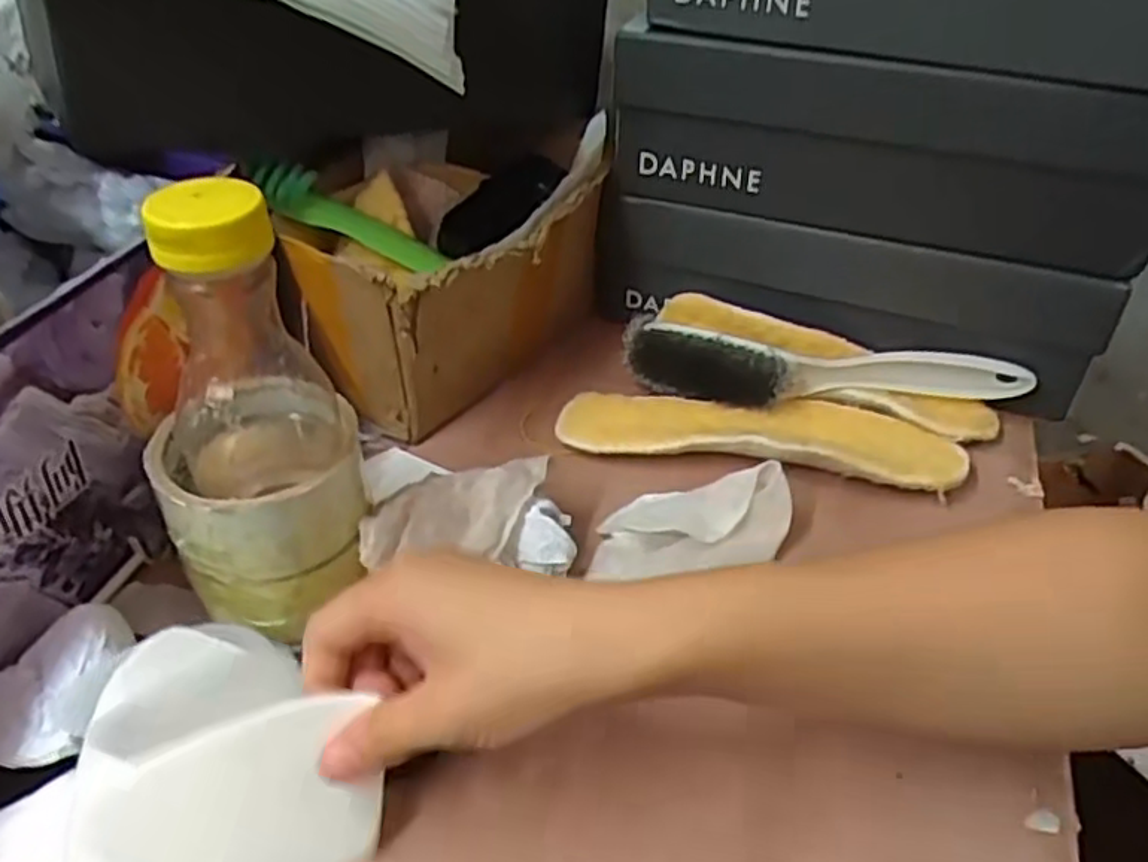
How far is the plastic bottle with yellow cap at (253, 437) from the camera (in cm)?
34.7
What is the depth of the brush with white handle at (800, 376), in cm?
50.1
